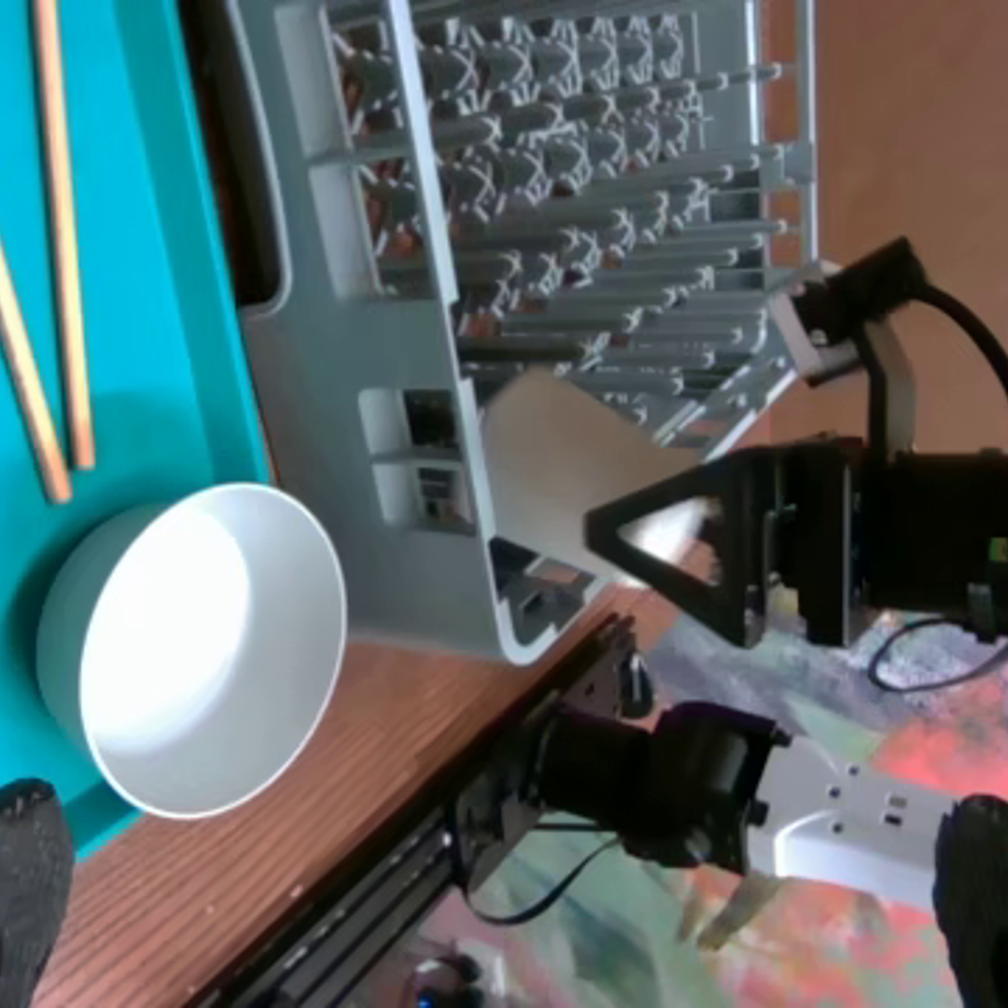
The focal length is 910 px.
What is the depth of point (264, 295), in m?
0.362
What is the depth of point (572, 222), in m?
0.539
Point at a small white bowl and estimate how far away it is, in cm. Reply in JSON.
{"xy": [197, 606], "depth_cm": 36.4}
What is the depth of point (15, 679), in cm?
30.6
